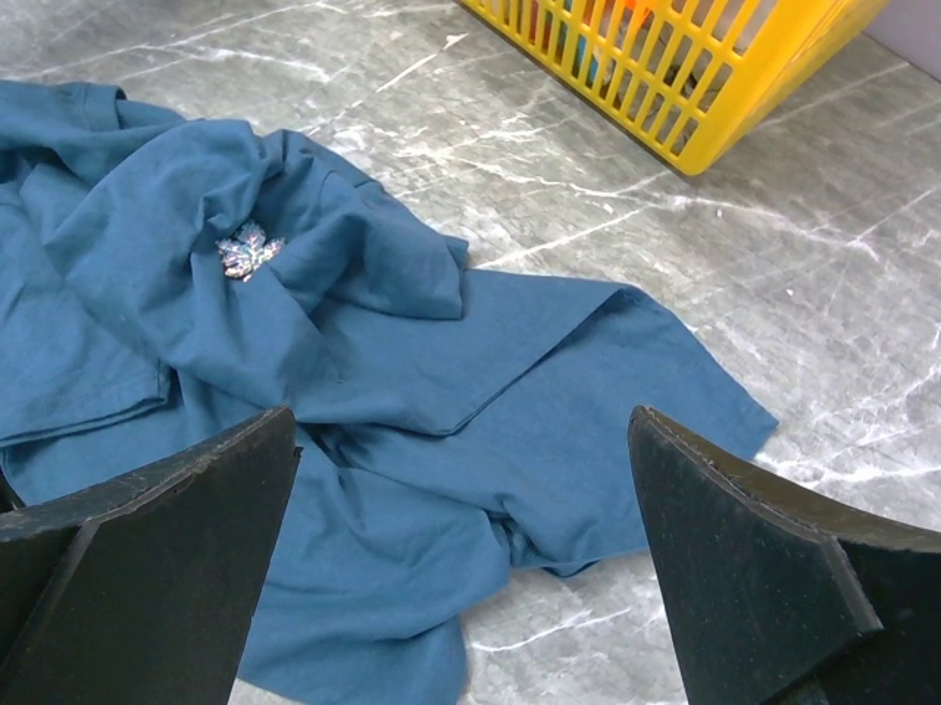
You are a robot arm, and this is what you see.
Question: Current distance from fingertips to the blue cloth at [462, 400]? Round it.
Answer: Roughly 0.21 m.

